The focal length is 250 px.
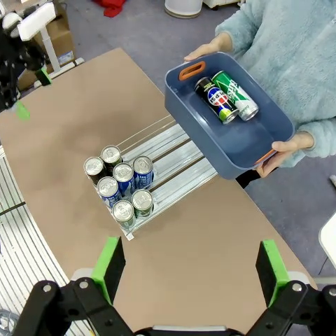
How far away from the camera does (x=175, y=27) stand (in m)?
2.267

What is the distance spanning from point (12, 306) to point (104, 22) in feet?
8.271

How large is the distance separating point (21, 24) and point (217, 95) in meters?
0.463

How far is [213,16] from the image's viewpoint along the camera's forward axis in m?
2.406

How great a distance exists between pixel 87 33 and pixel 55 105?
176.1cm

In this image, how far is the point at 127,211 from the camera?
584 mm

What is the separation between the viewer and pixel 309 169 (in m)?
1.875

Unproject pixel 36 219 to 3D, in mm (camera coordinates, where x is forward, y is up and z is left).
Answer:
(694, -155, 406)

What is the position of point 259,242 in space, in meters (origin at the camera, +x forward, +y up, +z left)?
(0.718, -0.230, -0.280)

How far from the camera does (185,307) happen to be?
0.636 m

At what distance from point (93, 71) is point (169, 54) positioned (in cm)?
140.0

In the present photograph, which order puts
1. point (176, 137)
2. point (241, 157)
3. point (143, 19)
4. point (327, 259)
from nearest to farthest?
1. point (241, 157)
2. point (176, 137)
3. point (327, 259)
4. point (143, 19)

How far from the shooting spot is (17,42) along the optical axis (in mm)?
292

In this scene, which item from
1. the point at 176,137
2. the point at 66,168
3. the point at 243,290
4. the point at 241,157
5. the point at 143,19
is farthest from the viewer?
the point at 143,19

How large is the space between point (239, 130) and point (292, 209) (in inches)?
55.70

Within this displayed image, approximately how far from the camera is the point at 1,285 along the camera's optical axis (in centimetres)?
71.5

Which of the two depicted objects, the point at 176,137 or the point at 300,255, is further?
the point at 300,255

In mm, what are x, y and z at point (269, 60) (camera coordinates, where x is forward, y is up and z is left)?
(600, 293, -270)

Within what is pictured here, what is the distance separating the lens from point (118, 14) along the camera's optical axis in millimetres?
2293

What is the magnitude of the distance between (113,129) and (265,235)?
23.68 inches

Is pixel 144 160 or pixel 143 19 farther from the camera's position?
pixel 143 19

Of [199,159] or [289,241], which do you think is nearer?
[199,159]

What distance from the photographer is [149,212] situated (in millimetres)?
674
